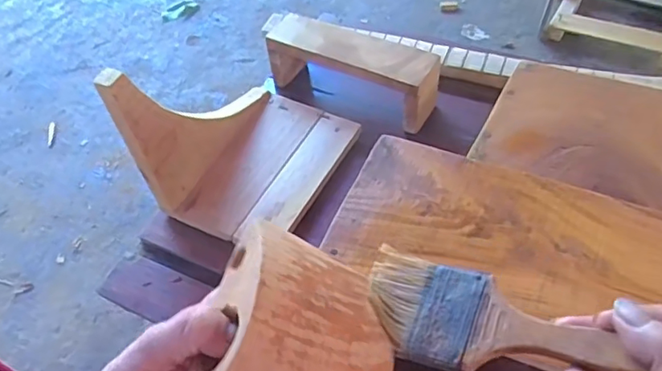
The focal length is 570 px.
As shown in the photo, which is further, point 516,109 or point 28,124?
point 28,124

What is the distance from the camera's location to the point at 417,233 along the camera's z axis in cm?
45.0

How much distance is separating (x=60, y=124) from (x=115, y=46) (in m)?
0.221

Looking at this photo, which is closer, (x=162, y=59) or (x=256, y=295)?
(x=256, y=295)

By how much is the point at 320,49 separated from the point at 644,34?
2.146 ft

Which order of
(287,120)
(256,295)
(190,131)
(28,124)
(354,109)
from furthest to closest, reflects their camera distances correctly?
(28,124), (354,109), (287,120), (190,131), (256,295)

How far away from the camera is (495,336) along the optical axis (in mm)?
295

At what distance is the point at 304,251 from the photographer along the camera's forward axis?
315 mm

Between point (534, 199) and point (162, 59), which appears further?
point (162, 59)

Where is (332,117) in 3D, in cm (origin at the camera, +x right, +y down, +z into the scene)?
(0.1, -8.3, 69.8)

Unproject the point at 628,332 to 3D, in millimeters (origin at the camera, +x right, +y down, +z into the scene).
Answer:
(135, 66, 257)

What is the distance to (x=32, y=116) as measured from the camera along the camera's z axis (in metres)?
1.073

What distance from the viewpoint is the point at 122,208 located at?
35.33 inches

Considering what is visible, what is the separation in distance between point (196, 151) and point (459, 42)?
672mm

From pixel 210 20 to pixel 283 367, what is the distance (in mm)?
1060

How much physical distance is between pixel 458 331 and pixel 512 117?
1.166 ft

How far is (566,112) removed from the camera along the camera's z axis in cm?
60.2

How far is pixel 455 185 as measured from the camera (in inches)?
18.90

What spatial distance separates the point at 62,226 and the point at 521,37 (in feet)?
2.897

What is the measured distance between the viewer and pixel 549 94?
2.043 ft

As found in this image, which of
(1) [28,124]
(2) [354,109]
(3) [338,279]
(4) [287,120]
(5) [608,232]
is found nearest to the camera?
(3) [338,279]

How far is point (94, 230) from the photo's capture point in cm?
87.8

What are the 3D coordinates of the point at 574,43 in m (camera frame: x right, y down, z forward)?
(0.457, -0.267, 1.079)
